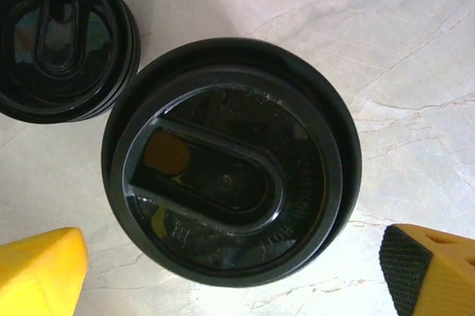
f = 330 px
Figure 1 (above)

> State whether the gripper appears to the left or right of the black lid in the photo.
Right.
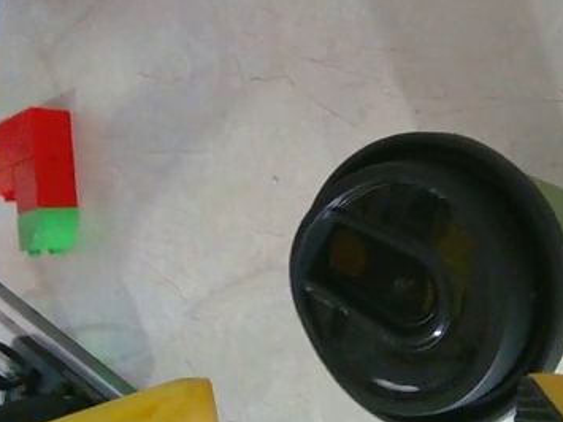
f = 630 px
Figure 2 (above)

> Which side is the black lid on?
Right.
